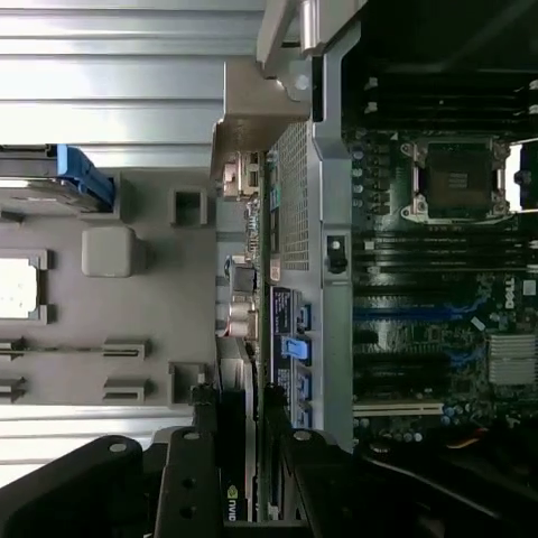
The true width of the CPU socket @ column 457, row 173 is 81 mm.
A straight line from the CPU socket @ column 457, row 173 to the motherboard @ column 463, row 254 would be 72 mm long.
